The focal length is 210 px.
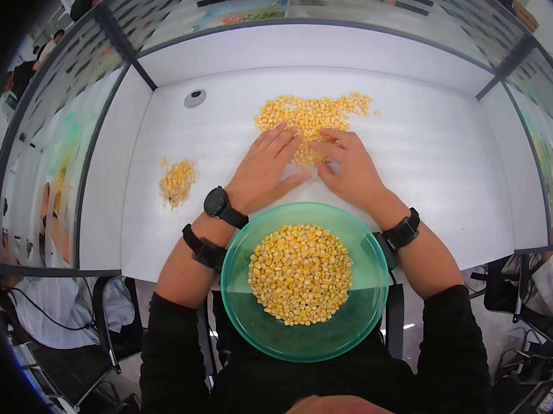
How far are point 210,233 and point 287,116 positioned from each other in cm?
26.6

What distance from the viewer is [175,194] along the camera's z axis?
1.263 feet

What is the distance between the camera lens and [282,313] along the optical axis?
0.33 meters

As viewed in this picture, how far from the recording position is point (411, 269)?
0.944 feet

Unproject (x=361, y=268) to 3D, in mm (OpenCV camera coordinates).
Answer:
(144, 108, 335)

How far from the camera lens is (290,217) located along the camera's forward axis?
0.33m

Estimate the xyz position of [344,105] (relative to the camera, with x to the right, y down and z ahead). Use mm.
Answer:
(140, -218, 395)

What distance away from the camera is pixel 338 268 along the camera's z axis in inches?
12.87

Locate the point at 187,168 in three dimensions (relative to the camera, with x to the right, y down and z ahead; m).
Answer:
(-0.181, -0.075, 0.397)

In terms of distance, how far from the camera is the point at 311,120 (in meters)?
0.39

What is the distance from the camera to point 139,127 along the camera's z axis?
439 millimetres

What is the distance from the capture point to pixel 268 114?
40.3cm

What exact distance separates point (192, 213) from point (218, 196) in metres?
0.11

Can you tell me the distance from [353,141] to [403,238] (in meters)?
0.18

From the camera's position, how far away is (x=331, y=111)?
0.39m

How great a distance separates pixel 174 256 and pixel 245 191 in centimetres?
15.9
